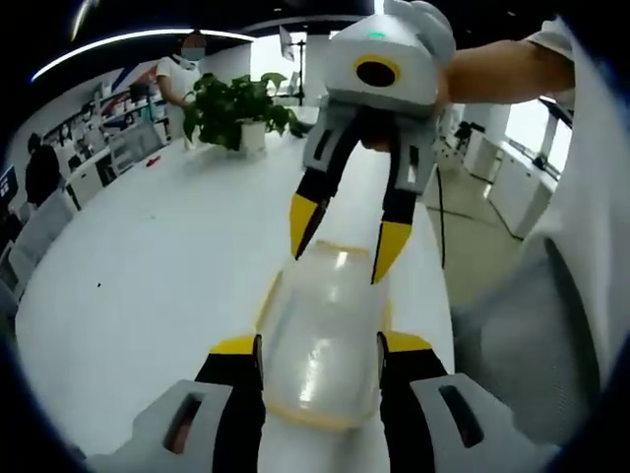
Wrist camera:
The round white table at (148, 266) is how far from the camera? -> 27.3 centimetres
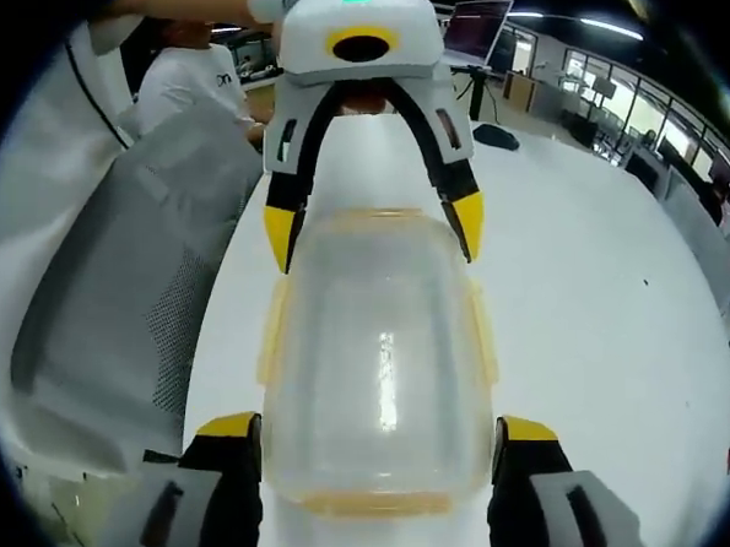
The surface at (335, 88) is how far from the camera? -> 12.8 centimetres
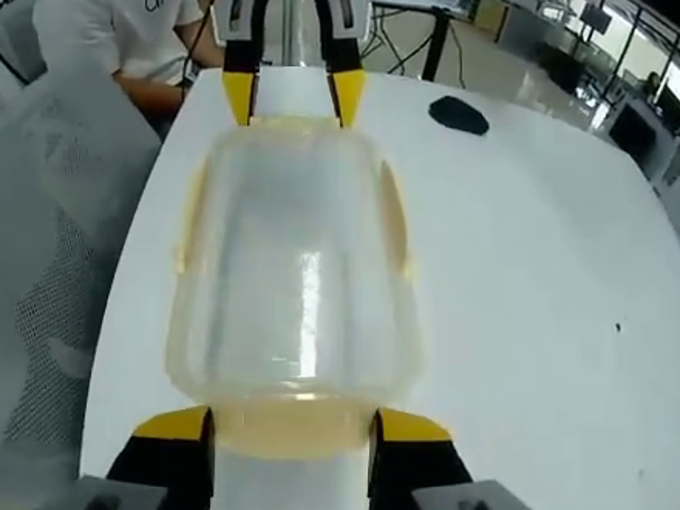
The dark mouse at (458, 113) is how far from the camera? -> 46.0 centimetres
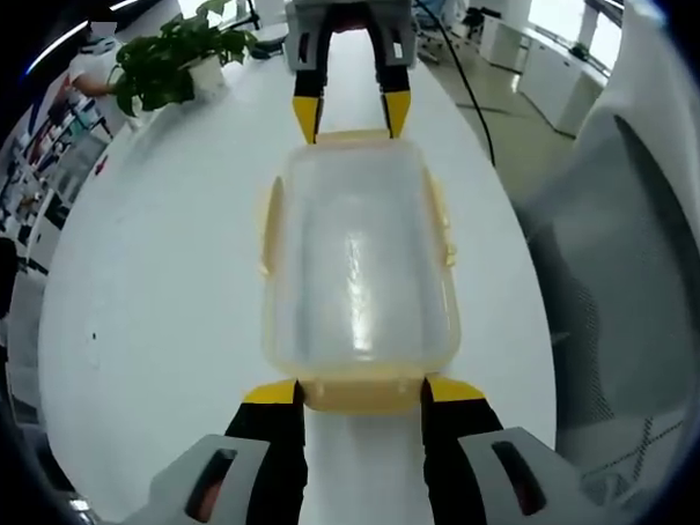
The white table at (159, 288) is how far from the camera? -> 22.9 centimetres
